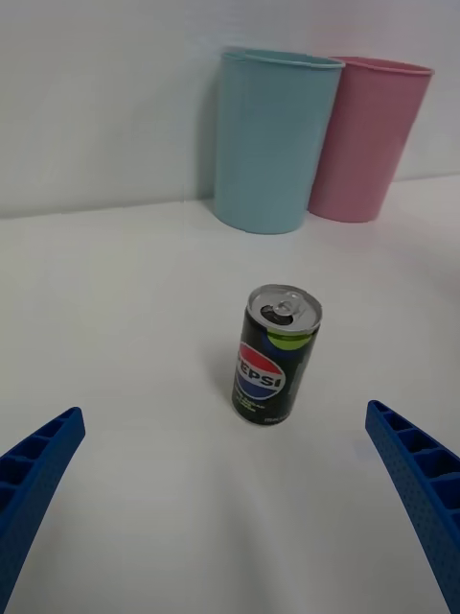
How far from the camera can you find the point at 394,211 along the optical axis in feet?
2.26

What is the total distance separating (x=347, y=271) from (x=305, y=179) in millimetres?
148

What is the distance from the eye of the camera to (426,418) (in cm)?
31.5

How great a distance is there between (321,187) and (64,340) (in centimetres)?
46.4

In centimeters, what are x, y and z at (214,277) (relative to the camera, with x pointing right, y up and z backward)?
(-1.8, 3.8, -46.2)

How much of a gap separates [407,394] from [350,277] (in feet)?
0.63

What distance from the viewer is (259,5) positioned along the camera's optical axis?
0.52 meters

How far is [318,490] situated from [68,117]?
1.741 ft

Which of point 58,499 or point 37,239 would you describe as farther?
point 37,239

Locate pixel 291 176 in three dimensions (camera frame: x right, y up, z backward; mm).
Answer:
(88, 185, -522)

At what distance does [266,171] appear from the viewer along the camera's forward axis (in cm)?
51.2

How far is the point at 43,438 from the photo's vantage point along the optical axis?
12.6 cm

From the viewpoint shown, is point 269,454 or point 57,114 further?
point 57,114

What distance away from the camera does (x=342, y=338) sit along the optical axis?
1.268 ft

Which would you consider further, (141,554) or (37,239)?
(37,239)

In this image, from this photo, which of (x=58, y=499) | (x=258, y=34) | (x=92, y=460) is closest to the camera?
(x=58, y=499)

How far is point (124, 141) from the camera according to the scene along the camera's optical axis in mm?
548

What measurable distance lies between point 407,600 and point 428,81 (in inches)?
23.66

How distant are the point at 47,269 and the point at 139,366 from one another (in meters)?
0.20

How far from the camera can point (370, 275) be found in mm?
493

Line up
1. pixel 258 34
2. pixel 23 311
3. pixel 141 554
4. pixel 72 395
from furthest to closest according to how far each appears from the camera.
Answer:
pixel 258 34
pixel 23 311
pixel 72 395
pixel 141 554

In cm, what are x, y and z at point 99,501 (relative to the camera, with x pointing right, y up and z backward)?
(-8.4, -12.4, -24.2)

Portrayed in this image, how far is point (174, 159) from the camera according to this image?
1.954 feet
